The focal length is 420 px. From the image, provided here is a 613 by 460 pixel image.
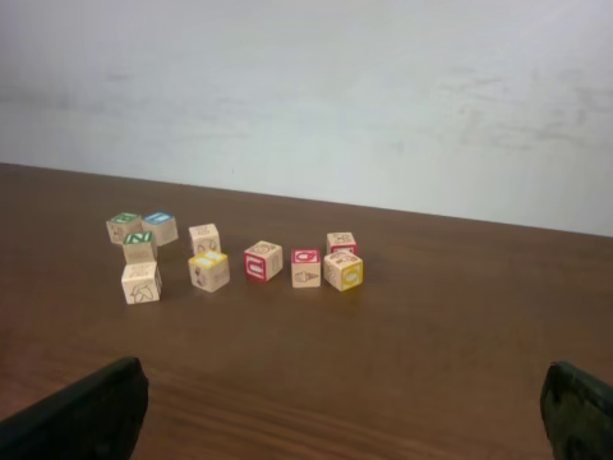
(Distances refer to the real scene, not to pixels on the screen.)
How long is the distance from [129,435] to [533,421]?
0.984 ft

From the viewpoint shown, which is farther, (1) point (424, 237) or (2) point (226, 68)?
(2) point (226, 68)

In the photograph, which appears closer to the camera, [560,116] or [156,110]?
[560,116]

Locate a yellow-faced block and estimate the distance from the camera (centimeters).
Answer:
[210, 270], 43.4 centimeters

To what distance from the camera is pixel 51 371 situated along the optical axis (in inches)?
13.84

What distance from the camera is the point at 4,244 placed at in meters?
0.549

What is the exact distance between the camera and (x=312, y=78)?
1.912 feet

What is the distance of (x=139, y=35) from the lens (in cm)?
63.9

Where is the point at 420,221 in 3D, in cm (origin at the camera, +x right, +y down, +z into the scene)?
(16.7, -1.2, 59.0)

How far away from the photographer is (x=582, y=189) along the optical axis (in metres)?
0.527

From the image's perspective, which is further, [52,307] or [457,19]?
[457,19]

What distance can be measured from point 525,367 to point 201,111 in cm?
56.5

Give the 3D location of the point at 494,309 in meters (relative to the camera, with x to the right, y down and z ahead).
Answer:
(0.192, 0.081, 0.407)

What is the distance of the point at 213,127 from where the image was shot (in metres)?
0.668

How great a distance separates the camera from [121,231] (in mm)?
533

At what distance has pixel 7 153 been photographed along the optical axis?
32.78 inches

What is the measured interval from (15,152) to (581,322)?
37.67 inches

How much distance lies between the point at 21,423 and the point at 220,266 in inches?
14.93
